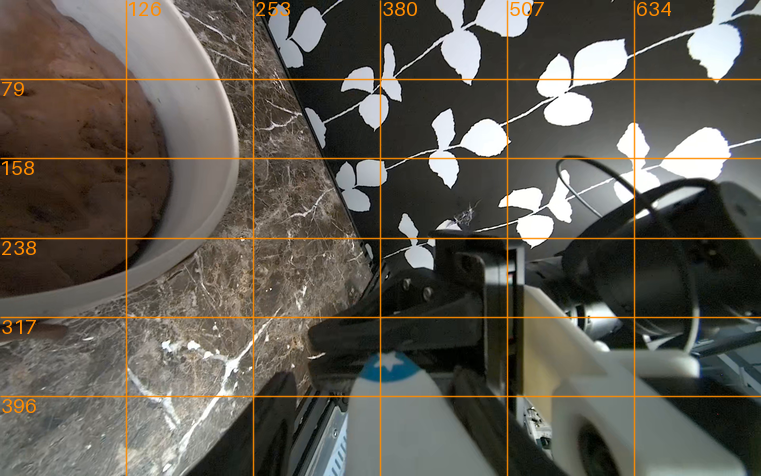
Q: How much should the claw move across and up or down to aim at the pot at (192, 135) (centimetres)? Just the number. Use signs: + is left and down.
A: 13.3, -5.8
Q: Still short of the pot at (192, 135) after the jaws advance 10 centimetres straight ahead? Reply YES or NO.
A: YES
